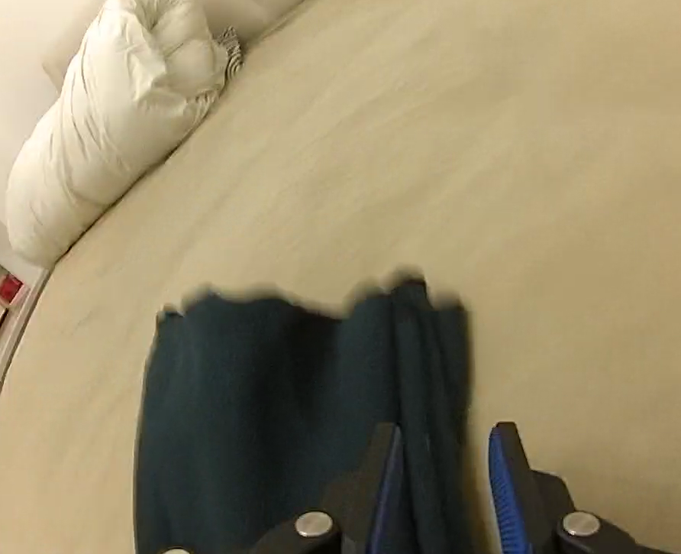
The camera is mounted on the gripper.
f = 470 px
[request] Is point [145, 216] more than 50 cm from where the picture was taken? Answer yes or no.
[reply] Yes.
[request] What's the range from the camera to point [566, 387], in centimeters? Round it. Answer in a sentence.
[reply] In camera coordinates, point [566, 387] has a depth of 18 cm.
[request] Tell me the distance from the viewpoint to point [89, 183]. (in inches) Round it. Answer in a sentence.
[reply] Relative to the camera, point [89, 183] sits at a depth of 43 in.
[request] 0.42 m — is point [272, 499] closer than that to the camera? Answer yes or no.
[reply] Yes.
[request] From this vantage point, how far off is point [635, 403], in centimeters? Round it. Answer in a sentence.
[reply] From the viewpoint of this photo, point [635, 403] is 15 cm away.
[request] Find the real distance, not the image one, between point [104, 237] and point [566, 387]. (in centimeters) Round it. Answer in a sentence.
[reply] From point [104, 237] to point [566, 387] it is 110 cm.
